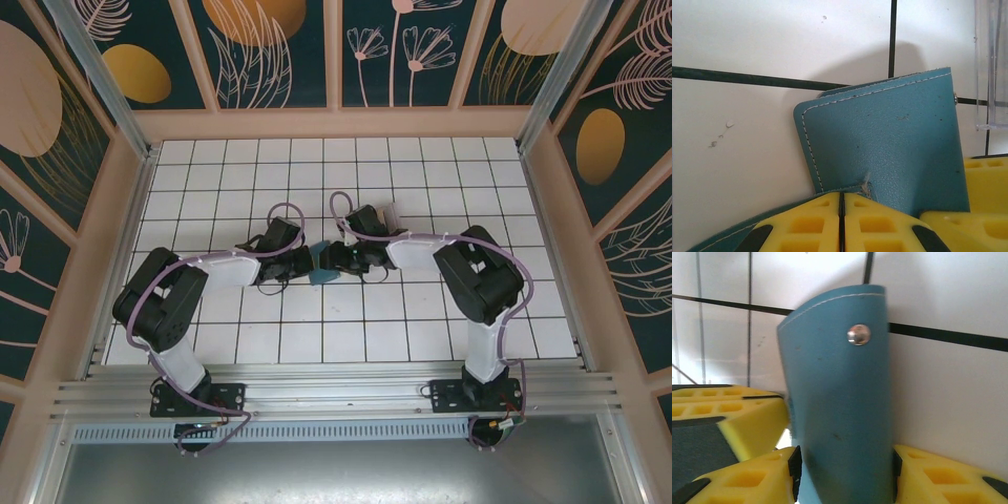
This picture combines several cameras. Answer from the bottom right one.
1. Required end-effector translation to the card holder @ (840,403)? [meters] A rough figure will do.
0.00 metres to the left, 0.03 metres up, 0.01 metres back
2. Give the straight-line distance between the metal snap @ (859,334) and the tool tip. [meters] A rough figure will do.
0.06 metres
